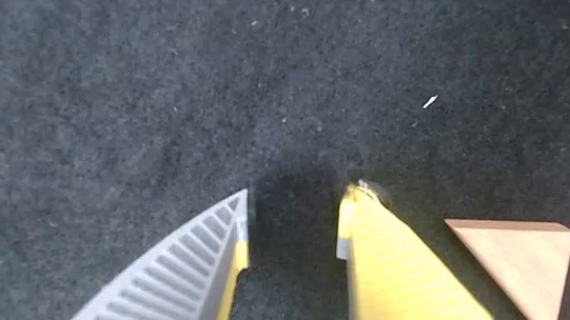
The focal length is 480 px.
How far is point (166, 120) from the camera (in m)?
0.123
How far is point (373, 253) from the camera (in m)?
0.098
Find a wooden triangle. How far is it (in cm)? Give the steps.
Location: (517, 260)
Edges: (496, 282), (564, 225)
Span in the image = √((564 − 496)² + (282 − 225)²) = 89 px
True span ≈ 2.4 cm
Depth = focal length × true span ÷ span in the image = 480 × 2.4 ÷ 89 = 12.9 cm
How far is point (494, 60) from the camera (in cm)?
12.4
